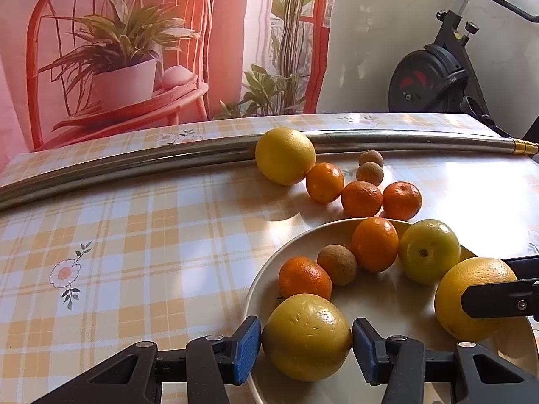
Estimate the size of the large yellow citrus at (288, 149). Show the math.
Real size ≈ 5.4 cm
Endpoints: (266, 177), (301, 133)
Size in the image = √((301 − 266)² + (177 − 133)²) = 56 px
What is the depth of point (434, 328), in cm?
20.3
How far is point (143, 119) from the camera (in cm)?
56.1
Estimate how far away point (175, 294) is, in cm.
20.9
